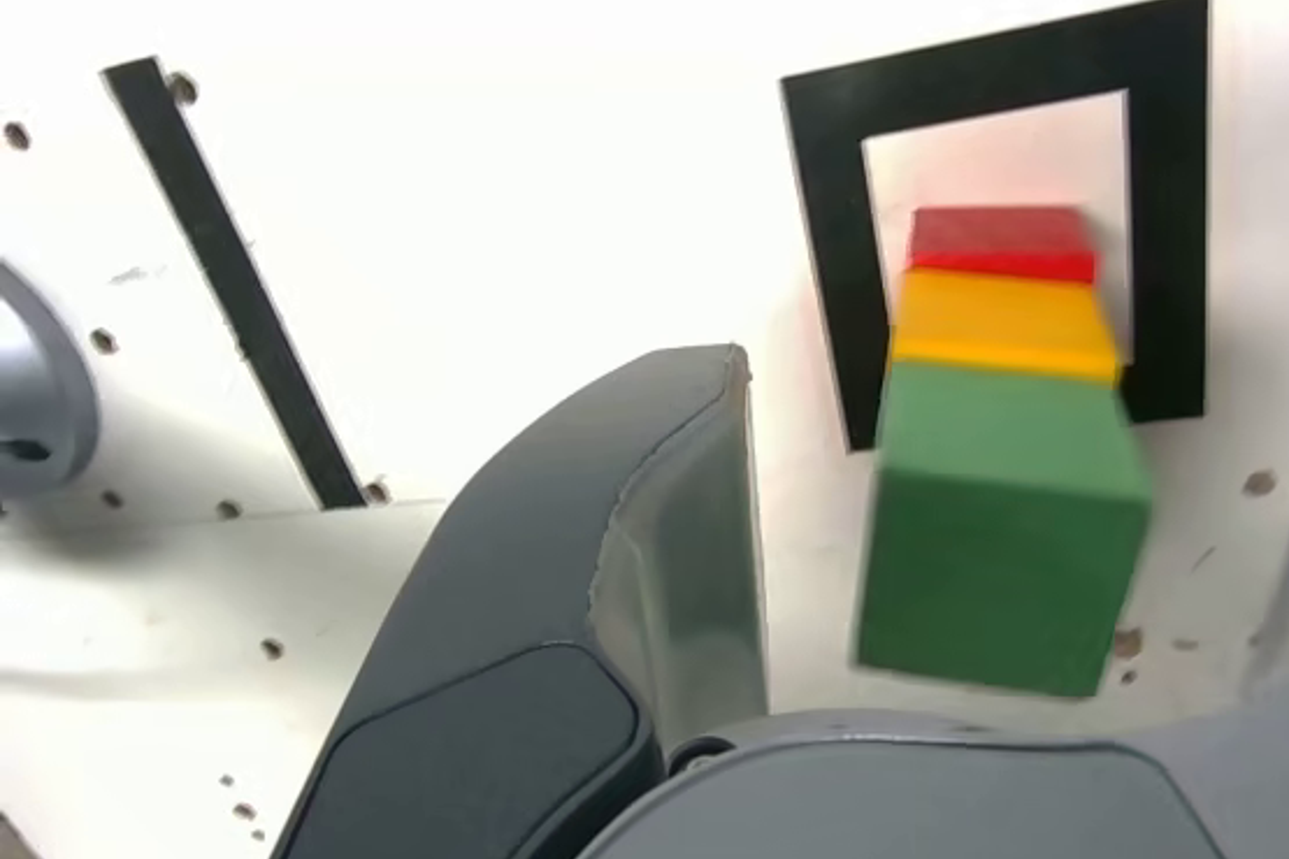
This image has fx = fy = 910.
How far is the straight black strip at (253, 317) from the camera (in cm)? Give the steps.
Real size ≈ 14.9 cm
Opposite edges: (126, 62), (348, 507)
Size in the image = √((348 − 126)² + (507 − 62)²) = 497 px
Depth = focal length × real size ÷ size in the image = 910 × 14.9 ÷ 497 = 27.3 cm
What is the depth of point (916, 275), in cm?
19.9
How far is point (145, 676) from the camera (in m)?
0.388
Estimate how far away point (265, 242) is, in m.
0.273
